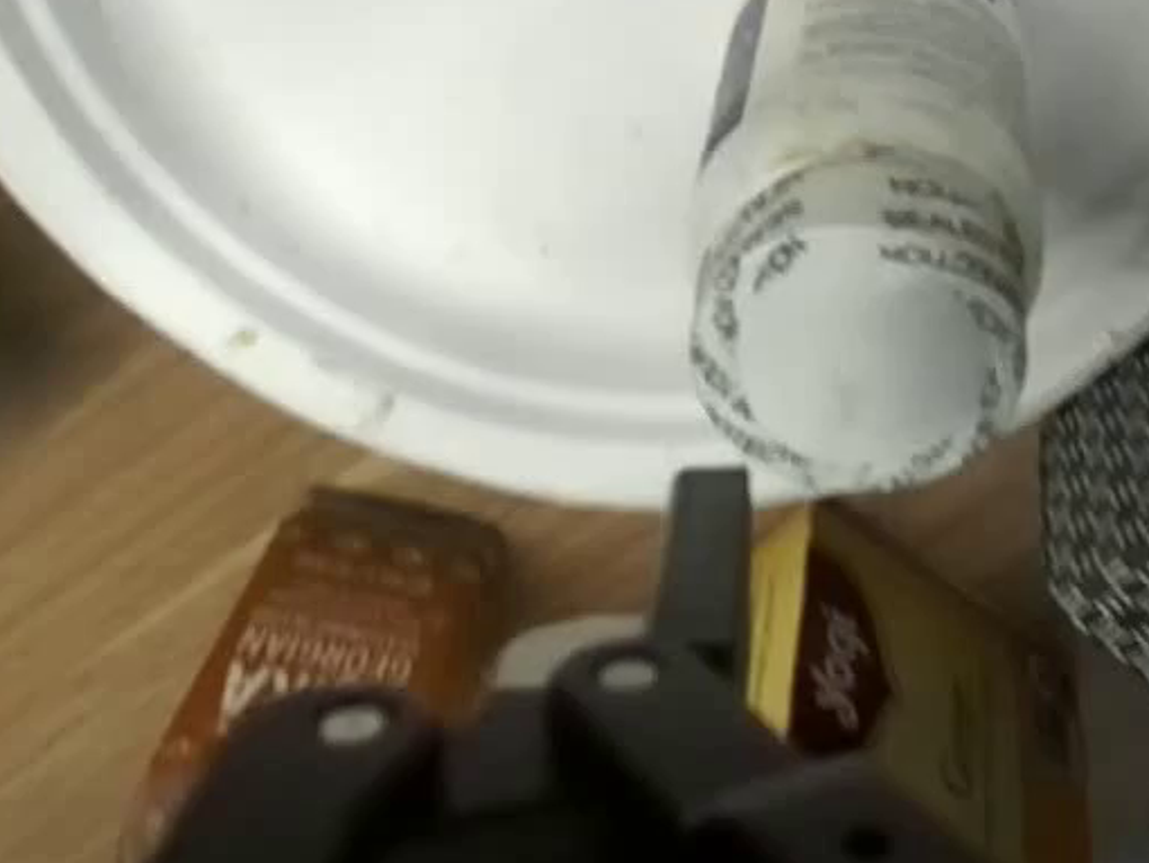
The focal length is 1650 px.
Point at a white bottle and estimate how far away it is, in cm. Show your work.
Position in the image: (868, 219)
Opposite edges: (697, 203), (1039, 209)
Size in the image = sqrt((1039 - 697)^2 + (209 - 203)^2) = 342 px
True size ≈ 4.1 cm
Distance from the camera = focal length * true size / size in the image = 1650 * 4.1 / 342 = 19.8 cm
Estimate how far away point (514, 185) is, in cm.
27.9
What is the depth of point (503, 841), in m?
0.11
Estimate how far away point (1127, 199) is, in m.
0.26
